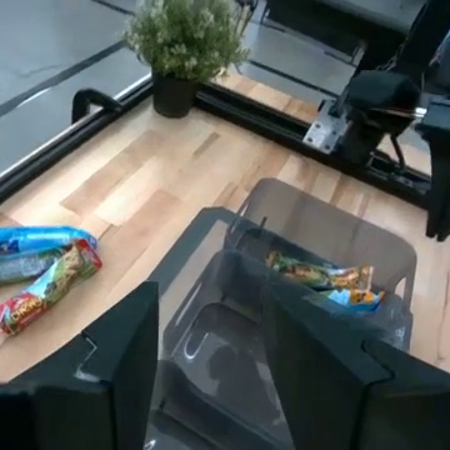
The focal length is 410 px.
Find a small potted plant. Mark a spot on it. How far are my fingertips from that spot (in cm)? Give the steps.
Where the fingertips would meet: at (211, 299), depth ≈ 11.0 cm
Small potted plant: at (183, 33), depth ≈ 55.3 cm
Ahead = object depth - fingertip depth = 55.3 - 11.0 = 44.3 cm
Right of the fingertips ≈ 0.3 cm
Down from the fingertips ≈ -28.8 cm
Straight-line distance = √(ahead² + right² + down²) = √(44.3² + 0.3² + (-28.8)²) = 52.8 cm
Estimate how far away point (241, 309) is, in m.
0.453
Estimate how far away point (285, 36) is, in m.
3.190
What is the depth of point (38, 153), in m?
0.549
